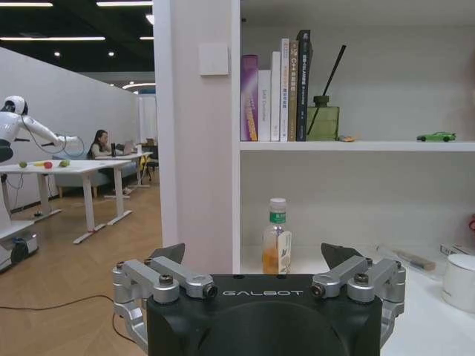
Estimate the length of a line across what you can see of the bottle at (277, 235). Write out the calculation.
Real span ≈ 7.0 cm
Edges: (263, 235), (291, 236)
Span in the image = sqrt((291 - 263)^2 + (236 - 235)^2) = 28 px
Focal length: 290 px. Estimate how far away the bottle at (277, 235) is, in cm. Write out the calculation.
Distance from the camera = focal length * real span / span in the image = 290 * 7.0 / 28 = 72.5 cm
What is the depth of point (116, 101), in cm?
557.7
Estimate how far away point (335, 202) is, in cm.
93.2
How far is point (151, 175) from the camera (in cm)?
645.3
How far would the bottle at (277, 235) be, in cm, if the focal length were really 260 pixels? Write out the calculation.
Distance from the camera = focal length * real span / span in the image = 260 * 7.0 / 28 = 65.0 cm
